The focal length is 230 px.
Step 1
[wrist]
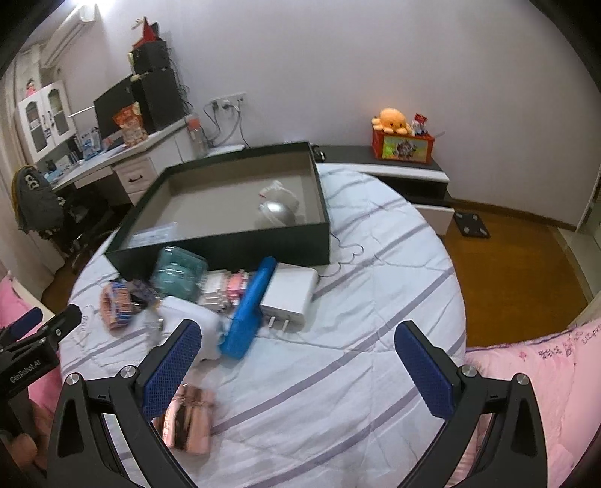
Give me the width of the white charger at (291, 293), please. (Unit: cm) The width across the white charger at (291, 293) works out to 4.1 centimetres.
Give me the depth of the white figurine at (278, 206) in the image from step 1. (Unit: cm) The distance between the lens and the white figurine at (278, 206) in the image from step 1 is 25.0 centimetres.
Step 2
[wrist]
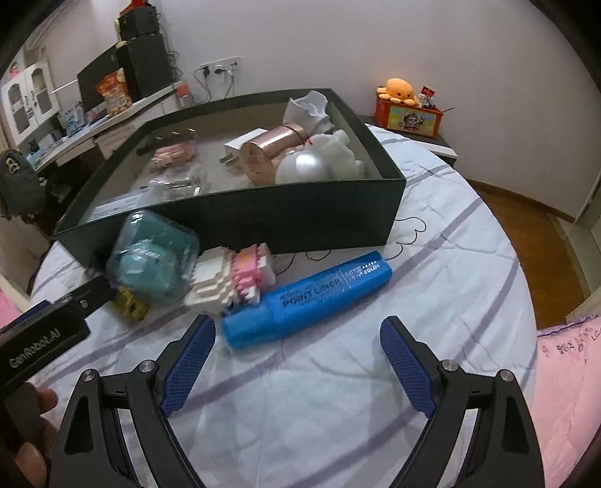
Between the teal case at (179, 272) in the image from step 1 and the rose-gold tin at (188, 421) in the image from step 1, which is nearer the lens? Of the rose-gold tin at (188, 421) in the image from step 1 and the teal case at (179, 272) in the image from step 1, the shallower in depth is the rose-gold tin.
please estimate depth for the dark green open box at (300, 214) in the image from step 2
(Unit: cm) Judging by eye, the dark green open box at (300, 214) in the image from step 2 is 12.9 centimetres from the camera.
